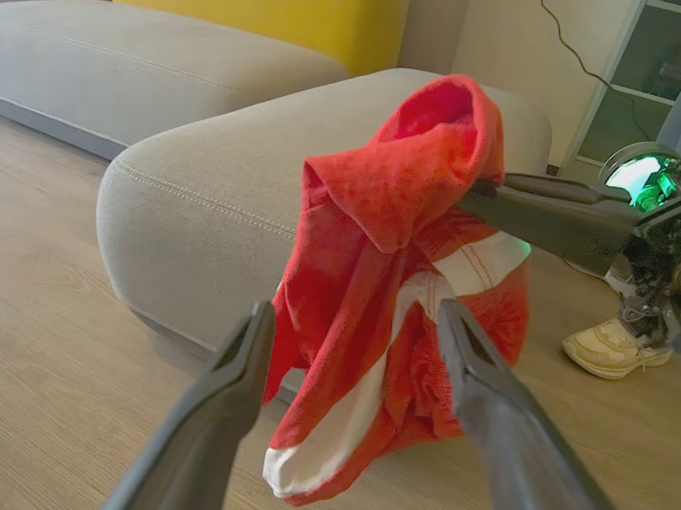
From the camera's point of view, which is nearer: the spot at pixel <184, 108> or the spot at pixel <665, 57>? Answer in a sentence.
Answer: Between the spot at pixel <665, 57> and the spot at pixel <184, 108>, the nearer to the camera turns out to be the spot at pixel <184, 108>.
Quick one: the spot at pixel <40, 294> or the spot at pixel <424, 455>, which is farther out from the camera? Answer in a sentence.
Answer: Of the spot at pixel <424, 455> and the spot at pixel <40, 294>, the camera is farther from the spot at pixel <40, 294>.
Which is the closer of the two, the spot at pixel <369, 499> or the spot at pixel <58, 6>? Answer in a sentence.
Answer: From the camera's viewpoint, the closer of the spot at pixel <369, 499> and the spot at pixel <58, 6> is the spot at pixel <369, 499>.
